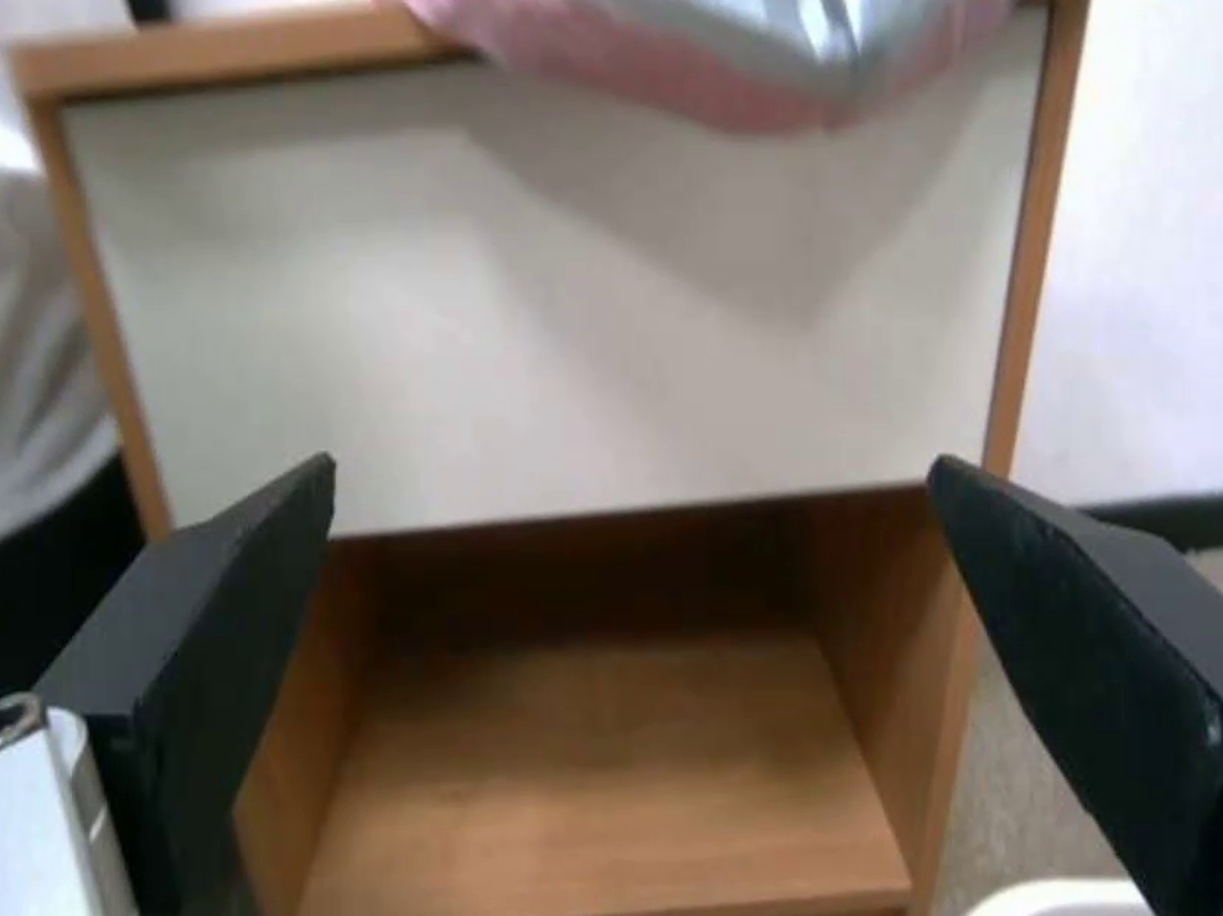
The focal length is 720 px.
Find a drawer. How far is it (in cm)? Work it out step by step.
Pixel: (537, 301)
Opposite edges: (120, 326), (1013, 243)
Apparent size = √((1013 − 120)² + (326 − 243)²) = 897 px
Actual size ≈ 35.2 cm
Depth = focal length × actual size ÷ apparent size = 720 × 35.2 ÷ 897 = 28.3 cm
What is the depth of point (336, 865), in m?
0.455
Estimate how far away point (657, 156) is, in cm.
26.5
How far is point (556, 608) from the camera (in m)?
0.618
